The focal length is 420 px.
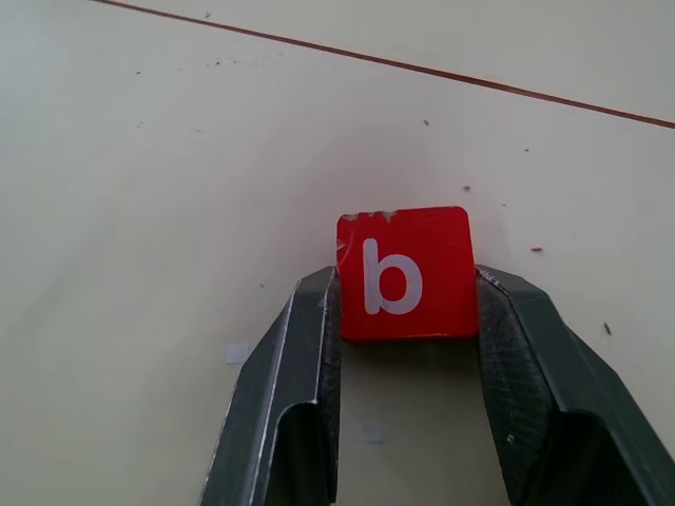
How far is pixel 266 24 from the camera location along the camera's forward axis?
0.518 ft

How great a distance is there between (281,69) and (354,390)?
11.4 centimetres

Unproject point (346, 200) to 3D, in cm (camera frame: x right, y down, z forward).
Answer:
(0.4, -1.5, 11.7)

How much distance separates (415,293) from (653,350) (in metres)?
0.054

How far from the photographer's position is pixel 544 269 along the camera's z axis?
0.337ft

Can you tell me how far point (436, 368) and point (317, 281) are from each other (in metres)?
0.034

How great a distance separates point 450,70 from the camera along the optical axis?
13.9 centimetres

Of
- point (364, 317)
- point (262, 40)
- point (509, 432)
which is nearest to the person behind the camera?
point (509, 432)

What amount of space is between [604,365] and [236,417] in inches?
2.23

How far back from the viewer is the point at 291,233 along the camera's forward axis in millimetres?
114

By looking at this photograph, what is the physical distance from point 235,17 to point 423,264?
128mm

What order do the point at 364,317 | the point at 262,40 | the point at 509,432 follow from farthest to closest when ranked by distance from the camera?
the point at 262,40 > the point at 364,317 > the point at 509,432

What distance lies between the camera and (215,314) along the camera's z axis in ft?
0.348

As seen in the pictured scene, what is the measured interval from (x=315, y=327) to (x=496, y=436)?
0.040m

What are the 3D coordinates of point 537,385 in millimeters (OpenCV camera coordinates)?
(31, 20, 63)

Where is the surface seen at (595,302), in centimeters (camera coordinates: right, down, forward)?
(6.2, 1.2, 9.8)

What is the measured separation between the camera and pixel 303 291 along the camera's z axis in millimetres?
86

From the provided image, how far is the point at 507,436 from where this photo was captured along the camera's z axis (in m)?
0.072

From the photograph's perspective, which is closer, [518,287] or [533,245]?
[518,287]

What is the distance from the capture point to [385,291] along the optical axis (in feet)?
0.322

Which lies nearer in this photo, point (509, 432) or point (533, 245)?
point (509, 432)

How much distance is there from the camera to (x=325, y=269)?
101mm

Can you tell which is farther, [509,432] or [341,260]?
[341,260]
